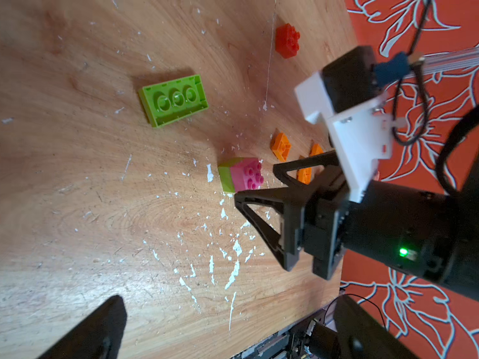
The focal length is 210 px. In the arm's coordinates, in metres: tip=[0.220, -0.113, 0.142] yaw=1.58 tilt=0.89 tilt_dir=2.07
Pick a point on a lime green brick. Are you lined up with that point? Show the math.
Lime green brick: at (173, 100)
Spot straight below the gripper: (117, 238)
Gap right in the picture ≈ 0.049 m
Gap up in the picture ≈ 0.114 m
Picture right, in the arm's axes = (cos(yaw), sin(yaw)) = (cos(1.58), sin(1.58)) = (-0.009, 1.000)
Picture up, in the arm's axes = (-sin(yaw), cos(yaw)) = (-1.000, -0.009)
Move = gap right * picture right + gap up * picture up = 0.049 * (-0.009, 1.000) + 0.114 * (-1.000, -0.009) = (-0.114, 0.048) m
New position = tip + move = (0.220, -0.113) + (-0.114, 0.048) = (0.106, -0.065) m
Length of the move = sqrt((-0.114)^2 + 0.048^2) = 0.124 m
Lined up (within 0.02 m)? 0.124 >= 0.02, so no
